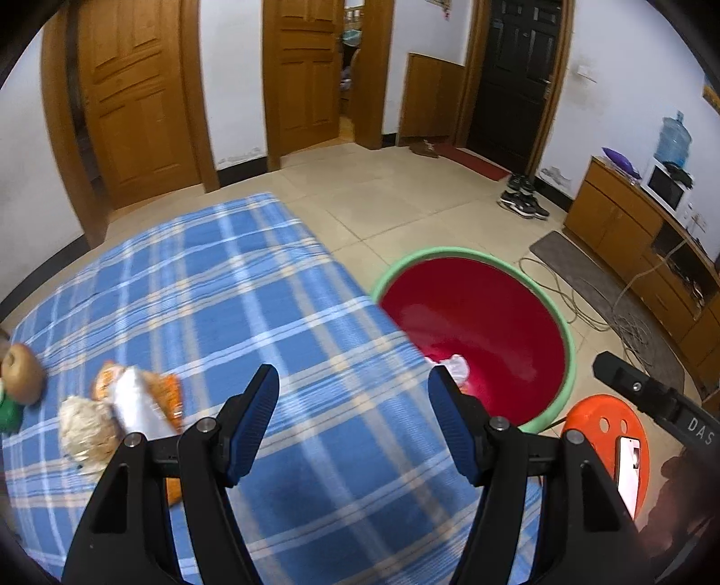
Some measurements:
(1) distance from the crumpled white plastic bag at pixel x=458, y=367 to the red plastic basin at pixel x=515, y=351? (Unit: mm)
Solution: About 123 mm
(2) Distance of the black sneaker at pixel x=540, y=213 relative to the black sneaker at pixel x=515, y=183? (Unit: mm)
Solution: About 441 mm
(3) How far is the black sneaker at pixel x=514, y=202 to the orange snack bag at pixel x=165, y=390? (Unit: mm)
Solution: About 1905 mm
